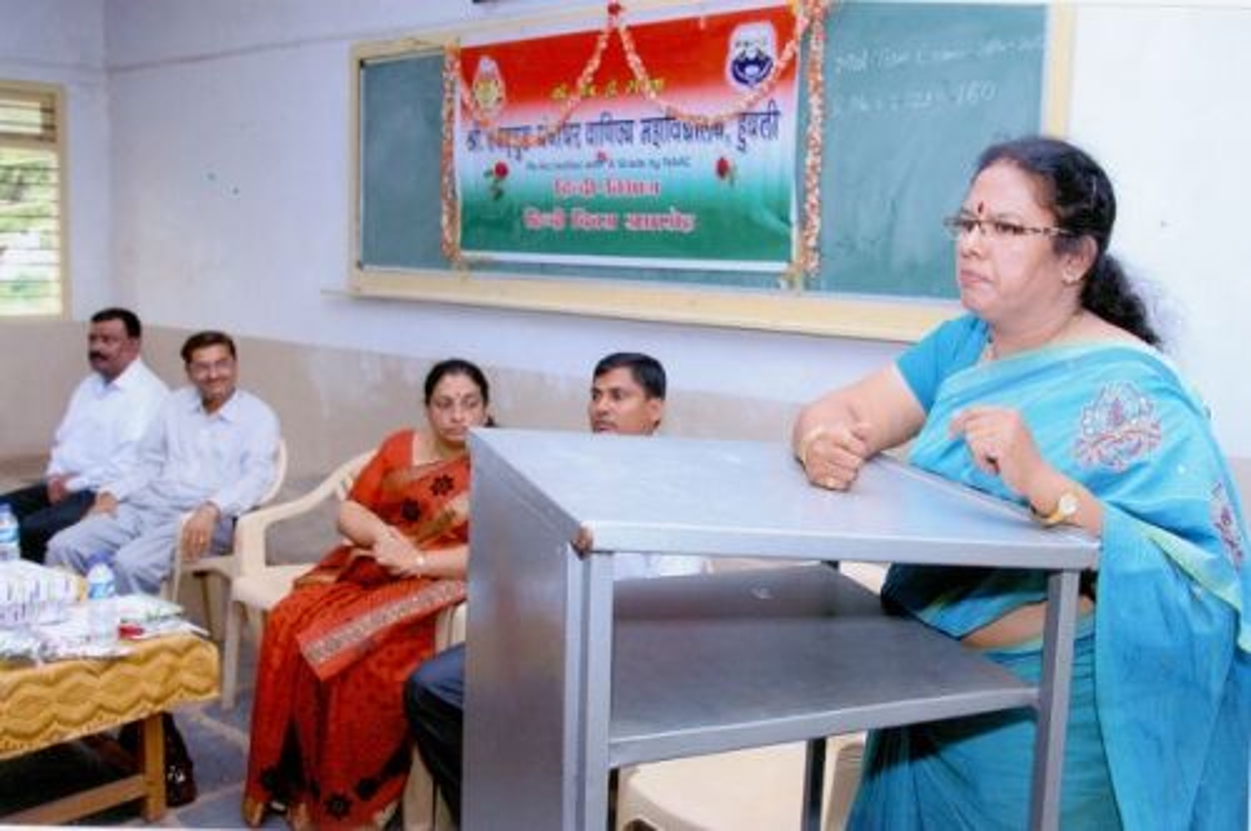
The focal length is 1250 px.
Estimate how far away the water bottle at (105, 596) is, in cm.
304.7
